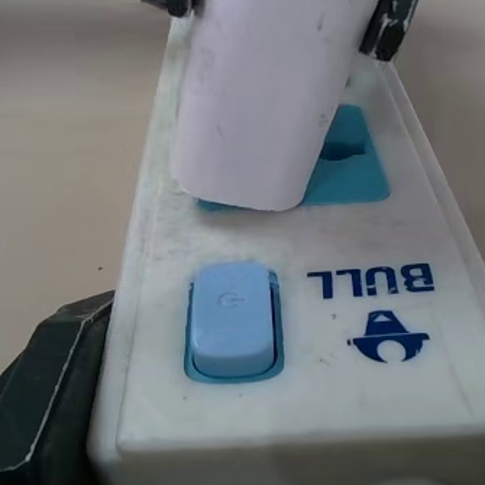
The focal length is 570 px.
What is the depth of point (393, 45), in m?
0.085
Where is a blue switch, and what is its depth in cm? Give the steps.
Position in the image: (233, 323)
Edges: (188, 322), (277, 322)
Size in the image = 277 - 188 = 89 px
True size ≈ 1.2 cm
Depth = focal length × true size / size in the image = 570 × 1.2 / 89 = 7.7 cm
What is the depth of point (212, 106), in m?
0.086
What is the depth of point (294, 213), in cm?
9.4
